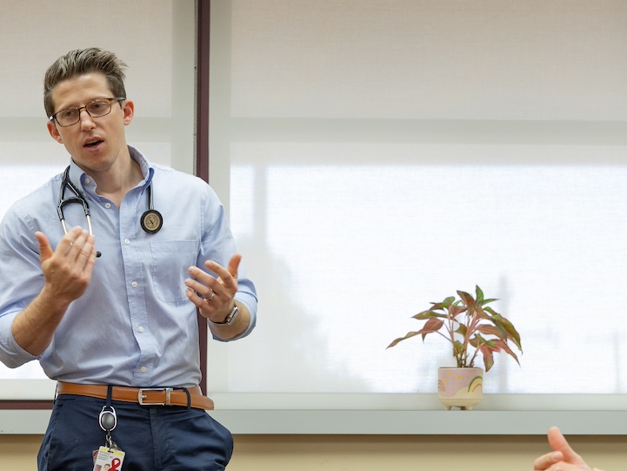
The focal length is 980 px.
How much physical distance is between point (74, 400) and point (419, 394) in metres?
1.37

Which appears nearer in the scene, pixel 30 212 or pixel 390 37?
pixel 30 212

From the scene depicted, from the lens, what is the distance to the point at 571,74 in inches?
128

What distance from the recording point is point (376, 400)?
317cm

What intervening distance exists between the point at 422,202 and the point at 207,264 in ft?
4.61

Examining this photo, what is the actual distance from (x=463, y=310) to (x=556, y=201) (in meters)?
0.52

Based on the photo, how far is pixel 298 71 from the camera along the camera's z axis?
10.7 feet

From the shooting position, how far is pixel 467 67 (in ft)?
10.7

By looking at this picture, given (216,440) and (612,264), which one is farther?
(612,264)

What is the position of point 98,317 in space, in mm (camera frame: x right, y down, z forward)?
(-459, 175, 2146)

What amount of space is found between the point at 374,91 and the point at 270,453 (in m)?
1.22

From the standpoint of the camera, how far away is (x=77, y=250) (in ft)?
6.46

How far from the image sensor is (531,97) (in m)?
3.25

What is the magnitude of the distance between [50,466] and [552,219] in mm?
1832

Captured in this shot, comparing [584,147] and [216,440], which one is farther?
[584,147]

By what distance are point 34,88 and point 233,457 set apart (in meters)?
1.36

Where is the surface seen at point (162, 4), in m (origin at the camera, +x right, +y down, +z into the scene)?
(-0.50, -0.76, 3.29)

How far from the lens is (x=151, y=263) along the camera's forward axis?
218cm

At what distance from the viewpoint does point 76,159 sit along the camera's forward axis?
2.25 metres

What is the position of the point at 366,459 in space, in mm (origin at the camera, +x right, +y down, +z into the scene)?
(169, 707, 3105)

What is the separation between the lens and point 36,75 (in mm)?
3296
